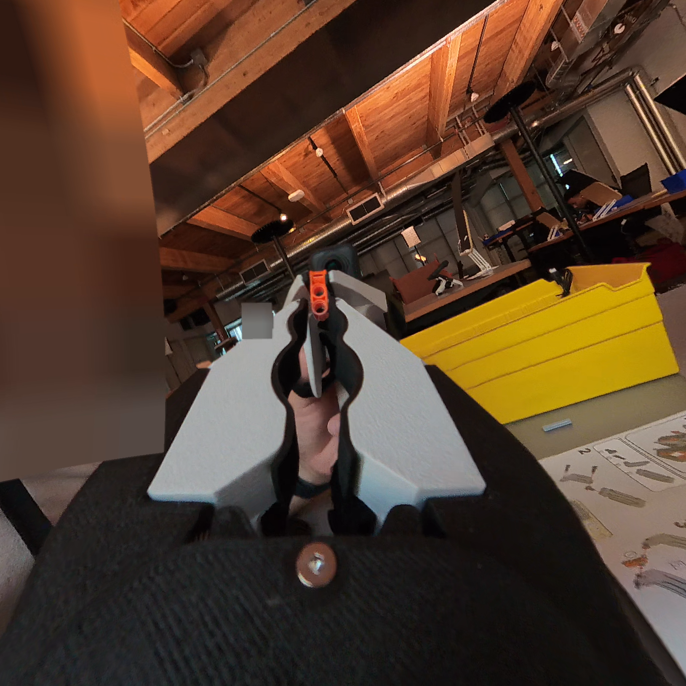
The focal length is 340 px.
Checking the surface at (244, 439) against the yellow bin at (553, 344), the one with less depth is the surface at (244, 439).
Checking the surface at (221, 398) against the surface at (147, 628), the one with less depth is the surface at (147, 628).
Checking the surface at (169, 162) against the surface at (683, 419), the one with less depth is the surface at (683, 419).
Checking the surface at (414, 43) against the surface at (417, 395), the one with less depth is the surface at (417, 395).
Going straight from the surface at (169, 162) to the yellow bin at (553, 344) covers 379.1cm.
